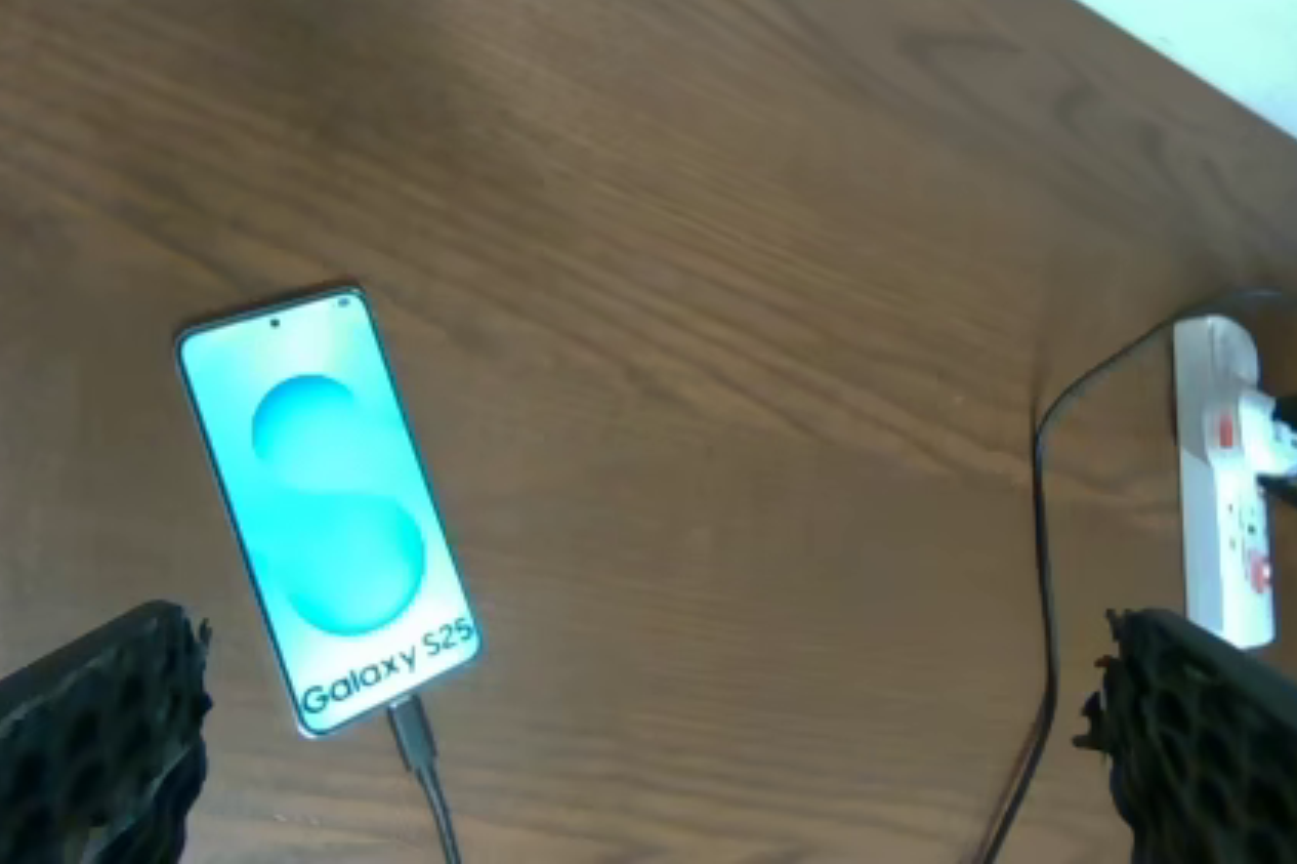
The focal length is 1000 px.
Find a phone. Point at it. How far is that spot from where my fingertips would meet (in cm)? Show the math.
Where the fingertips would meet: at (640, 666), depth ~ 9.5 cm
Phone: at (345, 545), depth ~ 35.4 cm
Ahead = object depth - fingertip depth = 35.4 - 9.5 = 25.9 cm
Right of the fingertips ~ -10.7 cm
Down from the fingertips ~ 4.9 cm
Distance = sqrt(ahead**2 + right**2 + down**2) = sqrt(25.9**2 + (-10.7)**2 + 4.9**2) = 28.4 cm
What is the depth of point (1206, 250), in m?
0.710
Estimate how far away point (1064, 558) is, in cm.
56.2
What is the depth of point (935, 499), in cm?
51.9
